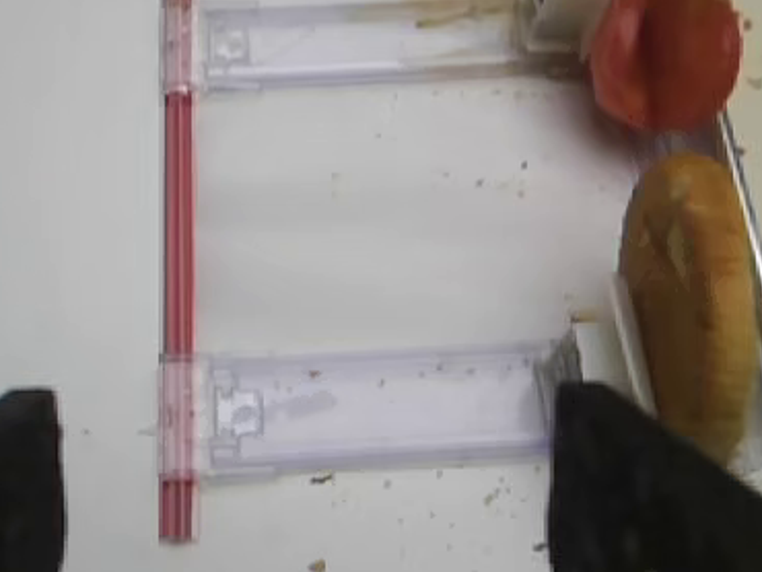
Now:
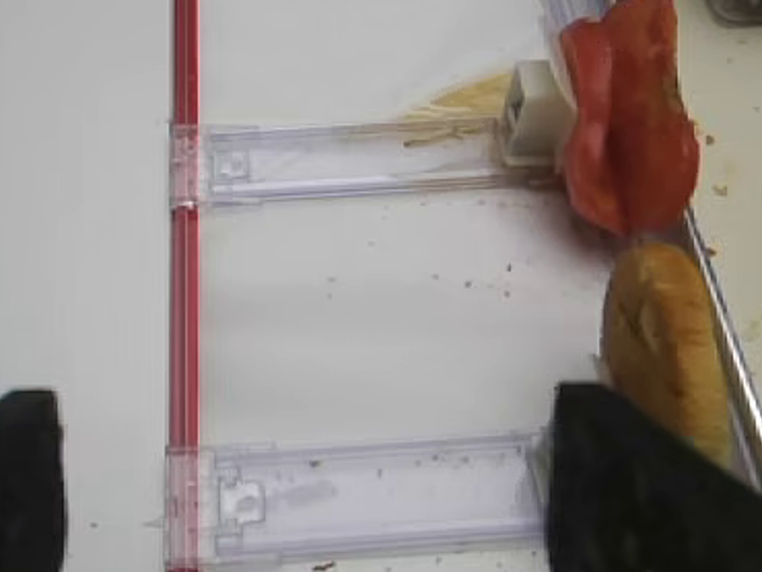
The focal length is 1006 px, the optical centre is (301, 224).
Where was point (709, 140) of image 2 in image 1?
[747, 26]
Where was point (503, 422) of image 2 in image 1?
[511, 332]
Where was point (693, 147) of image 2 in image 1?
[735, 41]
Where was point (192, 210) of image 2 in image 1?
[186, 96]
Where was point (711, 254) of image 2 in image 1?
[741, 153]
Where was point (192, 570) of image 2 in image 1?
[187, 481]
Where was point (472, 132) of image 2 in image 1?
[491, 12]
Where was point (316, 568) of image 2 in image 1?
[314, 481]
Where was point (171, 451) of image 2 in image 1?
[165, 358]
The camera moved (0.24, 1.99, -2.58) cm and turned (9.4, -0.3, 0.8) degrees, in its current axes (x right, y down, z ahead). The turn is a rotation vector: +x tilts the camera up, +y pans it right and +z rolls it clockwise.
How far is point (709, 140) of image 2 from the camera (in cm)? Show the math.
In image 1: (747, 26)
Lens distortion: small
With the camera's turn undone = (747, 26) rotated by (-9.4, 0.3, -0.8) degrees = (743, 187)
Shift in y = 187 - 140 = 47 px
Pixels from centre = 187 - 224 = -37 px
Depth = (focal length * move down - pixels from centre * move ahead) / shift = (1006 * 1.99 - (-37) * (-2.58)) / 47 = (2001.94 - 95.46) / 47 = 1906.48 / 47 = 40.6 cm
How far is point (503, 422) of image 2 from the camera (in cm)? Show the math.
In image 1: (511, 332)
Lens distortion: small
With the camera's turn undone = (511, 332) rotated by (-9.4, 0.3, -0.8) degrees = (526, 501)
Shift in y = 501 - 422 = 79 px
Pixels from centre = 501 - 224 = 277 px
Depth = (focal length * move down - pixels from centre * move ahead) / shift = (1006 * 1.99 - 277 * (-2.58)) / 79 = (2001.94 - (-714.66)) / 79 = 2716.6 / 79 = 34.4 cm
